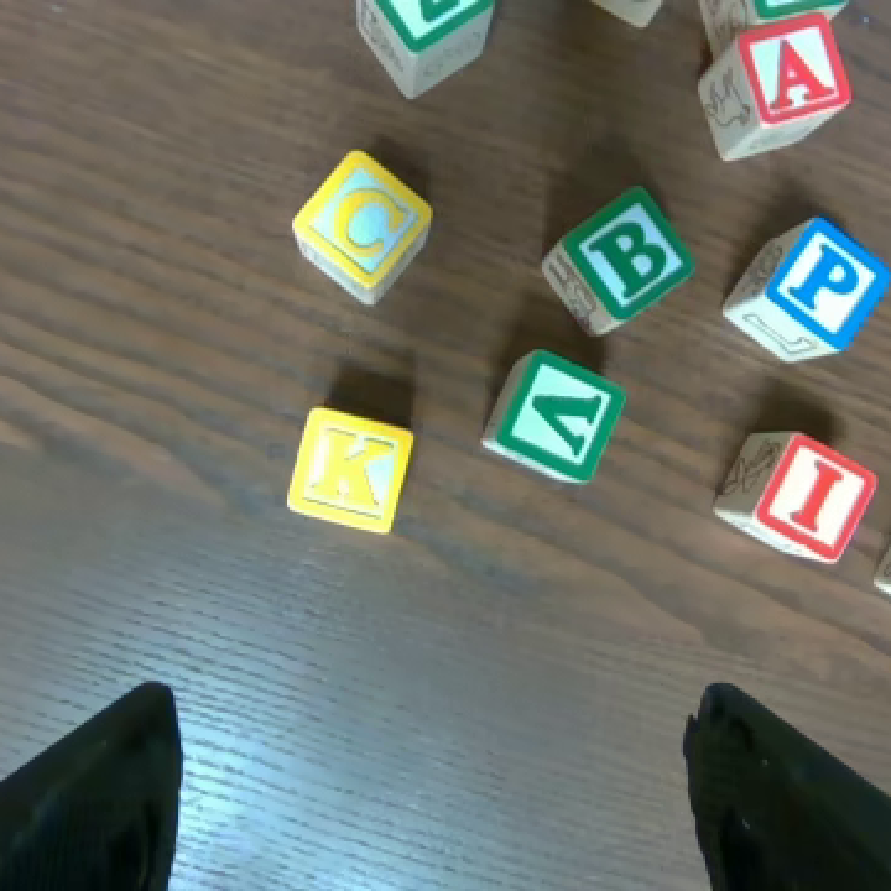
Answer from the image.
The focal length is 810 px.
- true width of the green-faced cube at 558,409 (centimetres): 3.3
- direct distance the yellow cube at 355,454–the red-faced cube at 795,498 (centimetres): 12.9
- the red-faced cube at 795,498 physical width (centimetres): 4.0
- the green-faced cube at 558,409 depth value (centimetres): 23.0
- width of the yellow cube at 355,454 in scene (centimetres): 3.0
